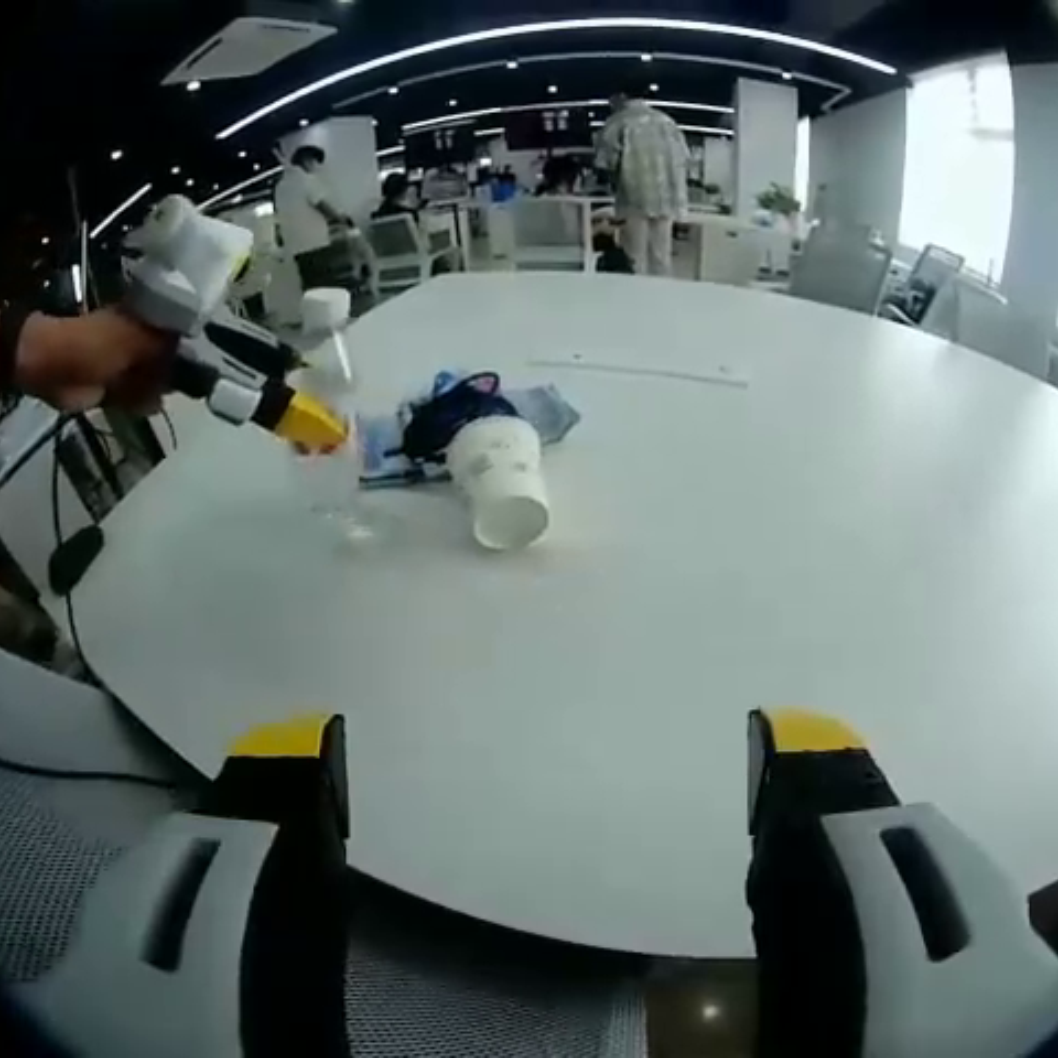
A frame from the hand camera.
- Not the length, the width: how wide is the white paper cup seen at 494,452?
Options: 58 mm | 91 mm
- 58 mm
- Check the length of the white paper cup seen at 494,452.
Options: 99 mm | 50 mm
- 99 mm
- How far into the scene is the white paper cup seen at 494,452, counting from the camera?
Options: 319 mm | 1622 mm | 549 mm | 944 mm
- 319 mm
